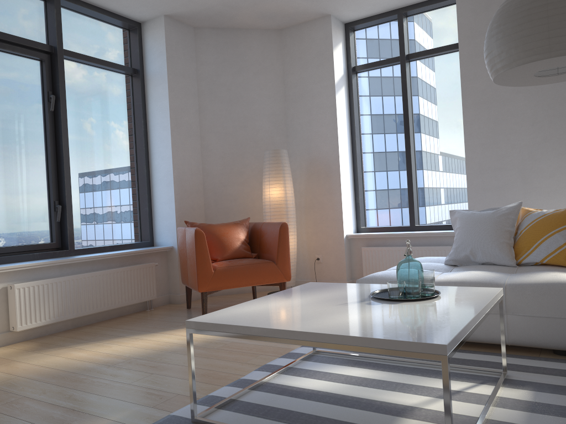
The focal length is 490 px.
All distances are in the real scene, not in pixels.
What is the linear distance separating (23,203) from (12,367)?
1604 mm

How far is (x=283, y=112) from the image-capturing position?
18.6 feet

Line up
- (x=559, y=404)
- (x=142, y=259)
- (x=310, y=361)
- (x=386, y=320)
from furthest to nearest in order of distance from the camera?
(x=142, y=259), (x=310, y=361), (x=559, y=404), (x=386, y=320)

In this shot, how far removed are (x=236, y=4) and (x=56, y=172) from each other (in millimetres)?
2393

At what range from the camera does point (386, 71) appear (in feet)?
18.0

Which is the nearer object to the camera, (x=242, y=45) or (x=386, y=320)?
(x=386, y=320)

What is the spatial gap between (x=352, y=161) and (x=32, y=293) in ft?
11.5

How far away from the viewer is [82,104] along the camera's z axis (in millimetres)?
4737

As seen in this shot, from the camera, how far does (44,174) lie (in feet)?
14.3

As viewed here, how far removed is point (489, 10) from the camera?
446 centimetres

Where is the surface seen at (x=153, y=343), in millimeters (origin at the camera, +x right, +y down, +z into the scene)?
(-925, 941, 3512)

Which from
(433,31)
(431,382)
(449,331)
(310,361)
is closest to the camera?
(449,331)

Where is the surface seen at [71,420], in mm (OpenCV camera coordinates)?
(-950, 940, 2202)

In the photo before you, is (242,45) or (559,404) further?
(242,45)

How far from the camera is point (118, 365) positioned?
9.91 ft

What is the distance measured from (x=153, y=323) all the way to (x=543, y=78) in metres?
3.37

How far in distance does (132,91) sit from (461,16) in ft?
11.1

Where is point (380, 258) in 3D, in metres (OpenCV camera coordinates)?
(1.02, 0.48, 5.14)

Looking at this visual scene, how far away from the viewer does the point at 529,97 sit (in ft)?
14.1

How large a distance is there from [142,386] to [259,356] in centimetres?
73

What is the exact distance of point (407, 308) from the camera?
2.06 m

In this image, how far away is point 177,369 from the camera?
2.87 m

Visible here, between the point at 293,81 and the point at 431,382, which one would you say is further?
the point at 293,81
